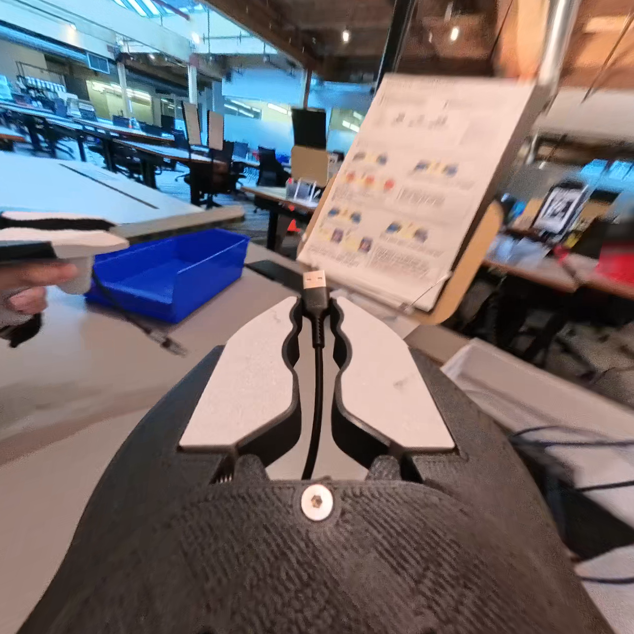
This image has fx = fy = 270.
Find the distance between the blurred dangling lead at 151,334 and the camera. 41.2 cm
quick q: the spot at pixel 147,154 farther from cam than the spot at pixel 37,166? Yep
What is the distance between the camera and the spot at pixel 367,18? 461.4 cm
Is the spot at pixel 368,451 further back in the scene than the spot at pixel 379,254? Nope
I need to know: is the spot at pixel 338,274 over 73 cm from the camera? Nope
Looking at this photo, what's the depth of the spot at pixel 296,216? 225.0 cm
need distance the spot at pixel 147,154 to the blurred dangling lead at 151,334 366.7 cm
